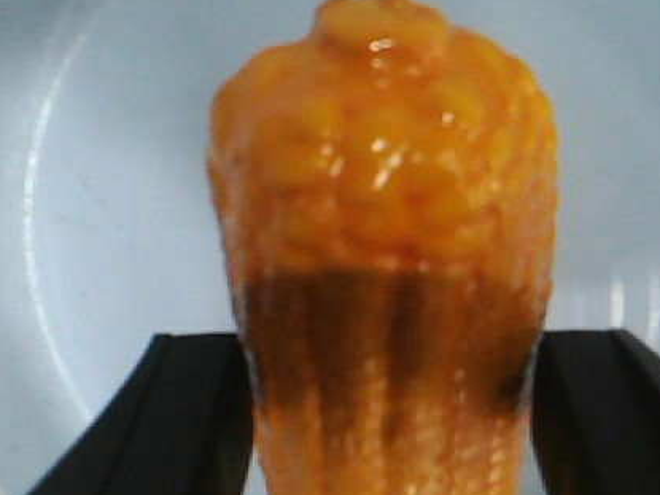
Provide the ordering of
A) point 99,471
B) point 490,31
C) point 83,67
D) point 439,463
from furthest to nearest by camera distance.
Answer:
point 83,67 > point 490,31 > point 439,463 > point 99,471

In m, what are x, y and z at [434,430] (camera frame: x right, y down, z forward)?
(0.014, 0.024, 0.107)

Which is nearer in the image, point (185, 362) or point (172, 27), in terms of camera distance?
point (185, 362)

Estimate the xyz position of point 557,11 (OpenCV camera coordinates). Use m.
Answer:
(0.038, -0.040, 0.128)

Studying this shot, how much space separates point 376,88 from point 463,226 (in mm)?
19

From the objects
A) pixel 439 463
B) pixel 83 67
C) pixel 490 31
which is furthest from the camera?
pixel 83 67

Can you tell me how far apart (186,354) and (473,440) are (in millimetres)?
41

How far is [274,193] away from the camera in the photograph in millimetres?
92

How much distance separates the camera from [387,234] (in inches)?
3.59

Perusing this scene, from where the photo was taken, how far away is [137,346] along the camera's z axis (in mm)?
175

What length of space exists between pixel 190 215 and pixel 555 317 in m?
0.07

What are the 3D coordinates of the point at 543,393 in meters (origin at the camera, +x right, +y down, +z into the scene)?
(0.030, 0.020, 0.110)

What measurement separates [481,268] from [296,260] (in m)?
0.02

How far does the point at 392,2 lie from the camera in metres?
0.10

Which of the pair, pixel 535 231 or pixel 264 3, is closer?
pixel 535 231

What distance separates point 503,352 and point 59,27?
0.342ft

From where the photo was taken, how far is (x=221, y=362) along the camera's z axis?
10.6cm

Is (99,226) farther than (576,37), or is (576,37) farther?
(99,226)

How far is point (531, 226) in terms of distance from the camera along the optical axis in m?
0.10

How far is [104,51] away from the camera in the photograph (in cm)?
15.1

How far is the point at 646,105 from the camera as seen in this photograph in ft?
0.43

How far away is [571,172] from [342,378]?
6.2 centimetres

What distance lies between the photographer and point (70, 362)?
0.590ft
